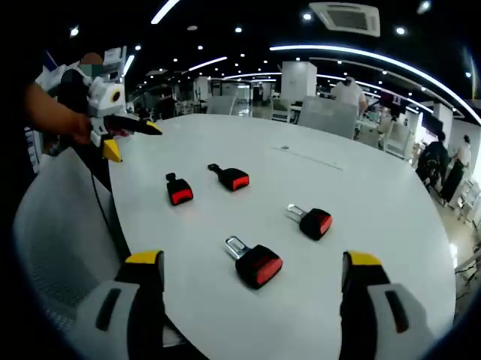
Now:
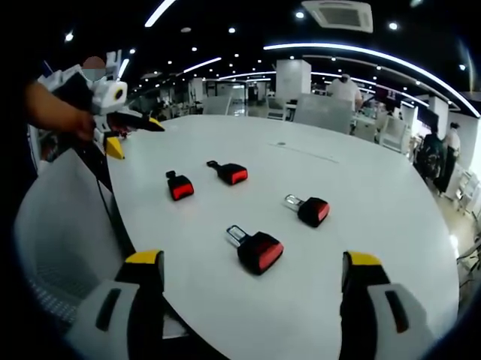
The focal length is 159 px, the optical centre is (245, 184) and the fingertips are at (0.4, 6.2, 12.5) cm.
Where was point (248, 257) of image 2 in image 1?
[246, 271]
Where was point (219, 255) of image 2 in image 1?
[218, 265]
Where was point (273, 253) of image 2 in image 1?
[271, 268]
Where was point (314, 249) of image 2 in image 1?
[314, 263]
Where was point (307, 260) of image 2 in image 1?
[307, 275]
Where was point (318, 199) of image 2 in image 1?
[321, 210]
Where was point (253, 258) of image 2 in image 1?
[251, 272]
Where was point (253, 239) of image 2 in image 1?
[252, 252]
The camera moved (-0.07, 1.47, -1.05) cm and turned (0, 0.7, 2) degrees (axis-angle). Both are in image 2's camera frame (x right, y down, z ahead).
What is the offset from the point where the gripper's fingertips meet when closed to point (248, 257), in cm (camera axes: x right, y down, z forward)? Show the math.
In image 1: (246, 271)
Lens distortion: too large to triangulate
Depth by eye ≈ 18.2 cm
Right of the camera ≈ 0.3 cm
Down from the camera ≈ 9.1 cm
From the fingertips = (right, down, depth) - fingertips = (0.3, 9.1, 18.2) - (0.4, 6.2, 12.5) = (-0.1, 2.9, 5.7) cm
Between the fingers? no
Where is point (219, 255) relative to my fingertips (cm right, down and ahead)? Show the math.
In image 1: (218, 265)
Lens distortion: too large to triangulate
Depth by eye ≈ 20.7 cm
Right of the camera ≈ -3.7 cm
Down from the camera ≈ 10.1 cm
From the fingertips = (right, down, depth) - fingertips = (-3.7, 10.1, 20.7) - (0.4, 6.2, 12.5) = (-4.1, 3.9, 8.2) cm
Between the fingers? no
